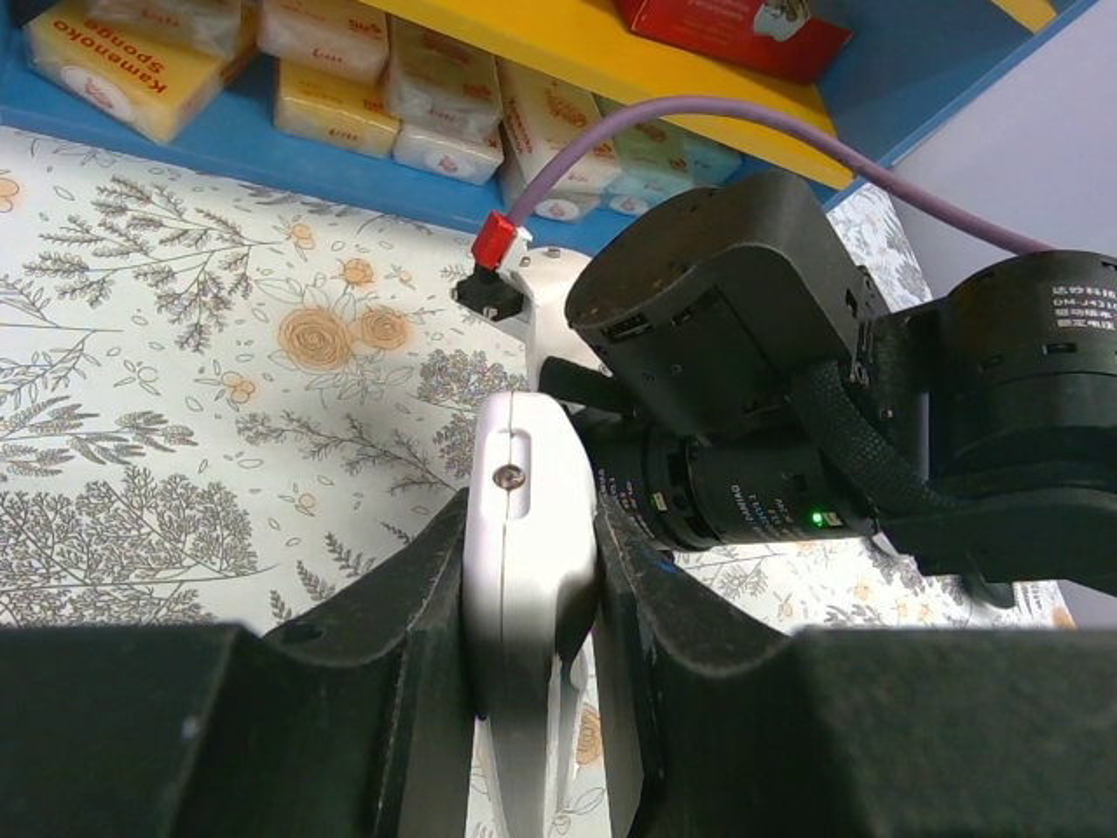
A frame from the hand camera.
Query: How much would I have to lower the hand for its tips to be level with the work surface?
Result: Around 20.7 centimetres.
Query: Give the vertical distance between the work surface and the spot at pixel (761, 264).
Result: Around 24.6 centimetres.
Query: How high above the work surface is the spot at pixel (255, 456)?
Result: Around 0.0 centimetres.
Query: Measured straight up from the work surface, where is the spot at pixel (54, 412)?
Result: Around 0.0 centimetres.
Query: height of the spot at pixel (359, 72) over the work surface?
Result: Around 5.2 centimetres.
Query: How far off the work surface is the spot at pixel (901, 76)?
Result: Around 19.6 centimetres.
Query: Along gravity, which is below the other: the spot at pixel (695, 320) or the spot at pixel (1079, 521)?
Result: The spot at pixel (695, 320).
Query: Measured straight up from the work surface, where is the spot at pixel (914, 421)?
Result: Around 23.6 centimetres.
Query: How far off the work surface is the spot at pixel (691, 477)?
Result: Around 16.9 centimetres.
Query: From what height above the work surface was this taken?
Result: Around 33.0 centimetres.
